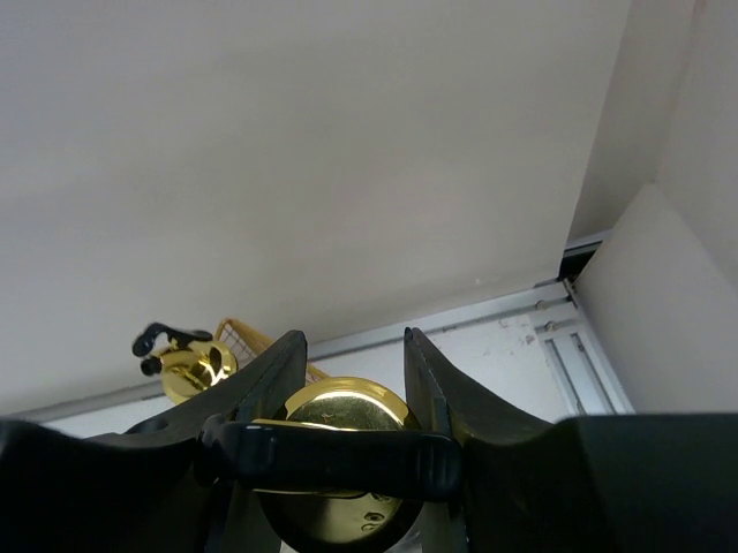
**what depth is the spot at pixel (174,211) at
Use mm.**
371

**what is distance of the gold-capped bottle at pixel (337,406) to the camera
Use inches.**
3.8

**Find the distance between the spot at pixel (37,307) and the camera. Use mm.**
433

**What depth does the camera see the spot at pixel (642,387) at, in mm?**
470

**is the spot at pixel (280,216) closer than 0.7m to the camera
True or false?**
true

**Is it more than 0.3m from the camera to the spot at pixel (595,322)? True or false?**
true

